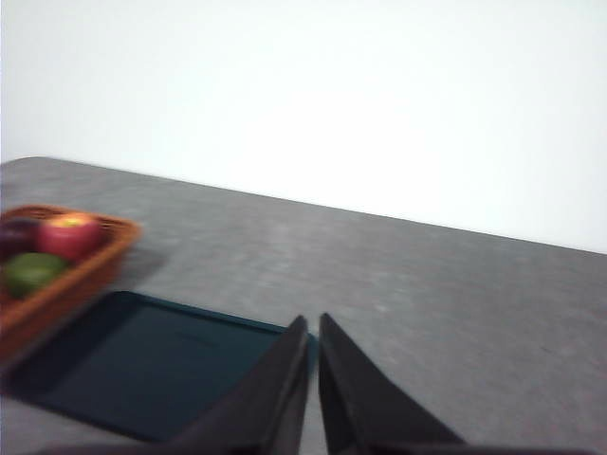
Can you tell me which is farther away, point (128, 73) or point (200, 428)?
point (128, 73)
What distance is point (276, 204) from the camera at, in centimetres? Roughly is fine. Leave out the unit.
80
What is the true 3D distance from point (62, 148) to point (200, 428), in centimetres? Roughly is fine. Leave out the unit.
101
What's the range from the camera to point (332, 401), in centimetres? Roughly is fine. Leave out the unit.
10
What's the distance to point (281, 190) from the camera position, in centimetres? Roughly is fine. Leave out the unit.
82
